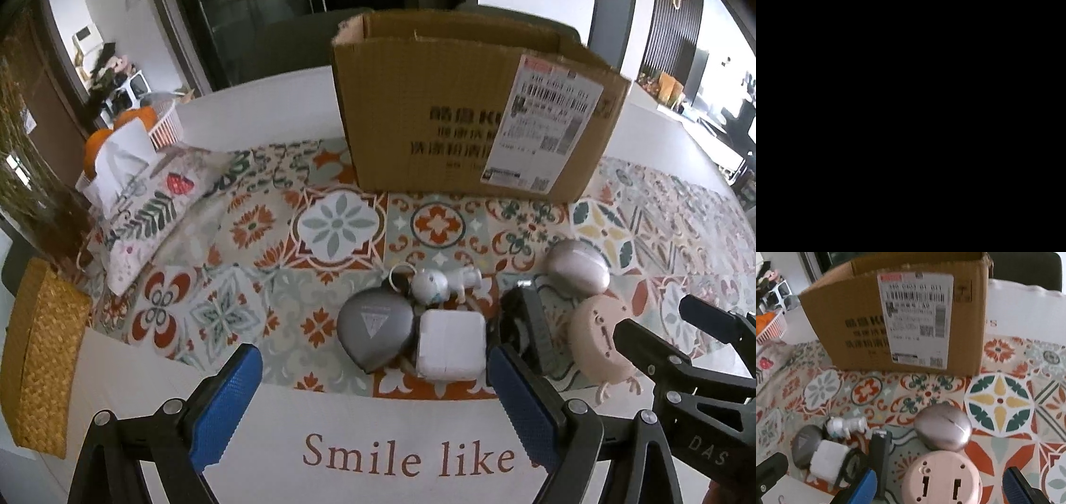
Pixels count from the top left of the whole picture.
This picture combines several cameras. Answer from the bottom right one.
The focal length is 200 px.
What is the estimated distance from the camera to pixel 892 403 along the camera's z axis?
25.3 cm

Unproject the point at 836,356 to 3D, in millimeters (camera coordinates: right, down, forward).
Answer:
(-120, -39, 298)

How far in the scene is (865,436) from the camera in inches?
8.97

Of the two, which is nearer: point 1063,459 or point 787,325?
point 1063,459

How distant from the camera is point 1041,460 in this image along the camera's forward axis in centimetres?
15.9

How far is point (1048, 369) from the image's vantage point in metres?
0.24

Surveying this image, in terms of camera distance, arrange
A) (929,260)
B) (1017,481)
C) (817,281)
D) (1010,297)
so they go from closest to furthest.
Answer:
(1017,481) < (817,281) < (929,260) < (1010,297)

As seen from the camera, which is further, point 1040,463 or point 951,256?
point 951,256

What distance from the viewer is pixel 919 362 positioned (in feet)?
0.84

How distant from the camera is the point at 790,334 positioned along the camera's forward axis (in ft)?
1.74

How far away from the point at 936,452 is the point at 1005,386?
0.445 ft

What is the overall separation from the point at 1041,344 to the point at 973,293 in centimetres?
19.9

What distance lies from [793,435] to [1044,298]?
2.028ft

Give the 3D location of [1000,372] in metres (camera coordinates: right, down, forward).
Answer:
(0.122, -0.011, 0.252)

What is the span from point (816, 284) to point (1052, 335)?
0.41 meters

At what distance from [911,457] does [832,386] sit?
0.19 meters

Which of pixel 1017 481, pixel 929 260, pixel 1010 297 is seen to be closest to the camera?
pixel 1017 481

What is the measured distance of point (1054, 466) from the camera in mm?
150

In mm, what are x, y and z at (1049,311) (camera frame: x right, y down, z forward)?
(305, -173, 353)

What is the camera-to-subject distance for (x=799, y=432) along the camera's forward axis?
0.22m

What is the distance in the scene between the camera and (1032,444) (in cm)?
17.4

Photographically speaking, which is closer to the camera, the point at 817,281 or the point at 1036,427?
the point at 1036,427

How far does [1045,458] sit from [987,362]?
156 mm
